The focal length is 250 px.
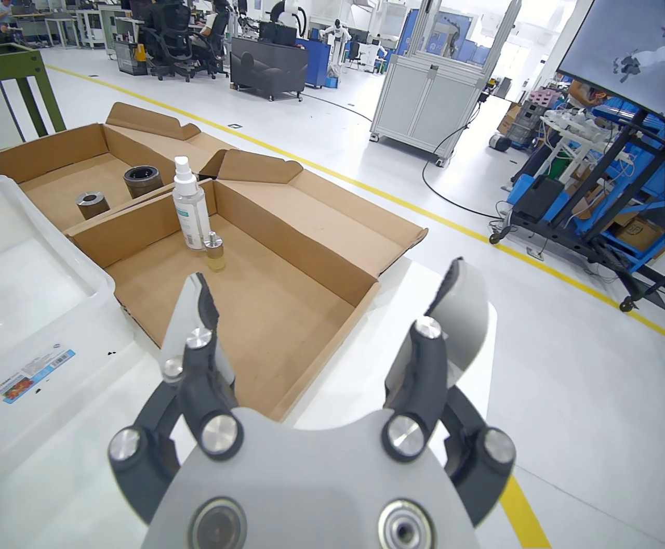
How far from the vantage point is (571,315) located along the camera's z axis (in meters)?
1.37

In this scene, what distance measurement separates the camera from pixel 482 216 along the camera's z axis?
2.06 metres

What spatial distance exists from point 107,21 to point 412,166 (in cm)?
530.3

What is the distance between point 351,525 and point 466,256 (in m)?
1.81

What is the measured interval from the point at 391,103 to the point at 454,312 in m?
3.20

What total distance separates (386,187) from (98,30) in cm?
642.2

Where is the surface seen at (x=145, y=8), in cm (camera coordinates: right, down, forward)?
(-231.1, -335.1, 287.8)

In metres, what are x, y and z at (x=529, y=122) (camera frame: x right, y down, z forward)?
(3.281, -2.265, 3.680)

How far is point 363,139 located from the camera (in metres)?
2.95

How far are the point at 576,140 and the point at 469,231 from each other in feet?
3.65

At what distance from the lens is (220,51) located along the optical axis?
3884mm

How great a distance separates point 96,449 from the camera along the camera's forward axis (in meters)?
0.21

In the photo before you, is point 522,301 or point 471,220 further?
point 471,220

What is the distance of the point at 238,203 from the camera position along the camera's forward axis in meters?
0.42

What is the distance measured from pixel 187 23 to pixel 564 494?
222.15 inches

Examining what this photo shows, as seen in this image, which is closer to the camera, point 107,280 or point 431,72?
point 107,280

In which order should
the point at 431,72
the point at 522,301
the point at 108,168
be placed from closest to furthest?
the point at 108,168 < the point at 522,301 < the point at 431,72

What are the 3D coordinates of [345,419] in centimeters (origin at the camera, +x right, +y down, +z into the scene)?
(2.4, 16.8, 26.6)

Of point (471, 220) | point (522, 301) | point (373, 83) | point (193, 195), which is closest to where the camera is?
point (193, 195)

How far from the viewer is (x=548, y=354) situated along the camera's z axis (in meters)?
1.15

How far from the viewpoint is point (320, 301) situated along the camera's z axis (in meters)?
0.37

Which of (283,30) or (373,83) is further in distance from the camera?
(373,83)

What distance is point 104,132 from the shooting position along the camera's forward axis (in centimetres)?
51.0
